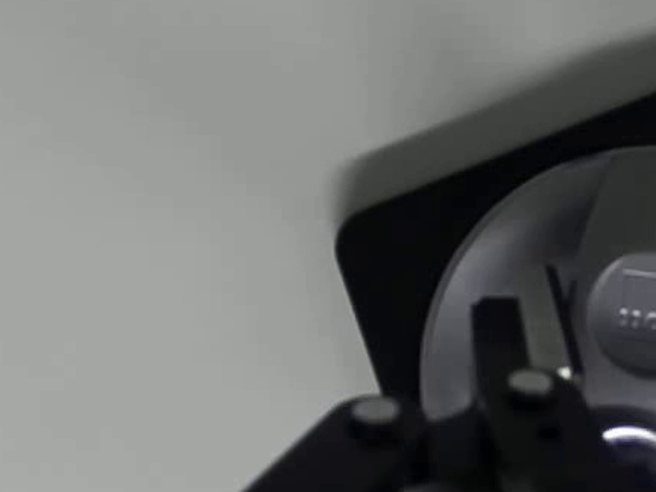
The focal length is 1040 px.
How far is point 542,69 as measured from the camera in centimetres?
17.9

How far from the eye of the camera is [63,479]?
0.20m

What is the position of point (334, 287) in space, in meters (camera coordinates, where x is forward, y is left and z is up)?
(0.188, -0.002, -0.007)

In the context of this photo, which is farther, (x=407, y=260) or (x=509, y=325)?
(x=407, y=260)

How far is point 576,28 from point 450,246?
4.4 cm

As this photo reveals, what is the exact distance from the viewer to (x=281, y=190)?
0.19 metres

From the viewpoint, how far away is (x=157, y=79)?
20.2 cm

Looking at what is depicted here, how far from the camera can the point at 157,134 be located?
0.20 metres

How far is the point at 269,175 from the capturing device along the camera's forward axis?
19.3cm

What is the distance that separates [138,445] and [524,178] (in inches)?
3.35

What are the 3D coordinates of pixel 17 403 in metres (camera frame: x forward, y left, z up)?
(0.204, 0.057, -0.029)

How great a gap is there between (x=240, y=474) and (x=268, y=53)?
77 mm

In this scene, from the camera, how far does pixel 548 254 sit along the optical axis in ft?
0.55

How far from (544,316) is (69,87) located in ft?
0.35

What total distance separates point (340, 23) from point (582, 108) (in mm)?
48

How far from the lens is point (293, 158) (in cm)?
19.2

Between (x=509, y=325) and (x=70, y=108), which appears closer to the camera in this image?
(x=509, y=325)

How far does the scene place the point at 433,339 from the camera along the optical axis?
173 millimetres

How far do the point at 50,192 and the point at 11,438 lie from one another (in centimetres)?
4.7

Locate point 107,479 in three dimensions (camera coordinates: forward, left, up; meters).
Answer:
(0.197, 0.039, -0.042)
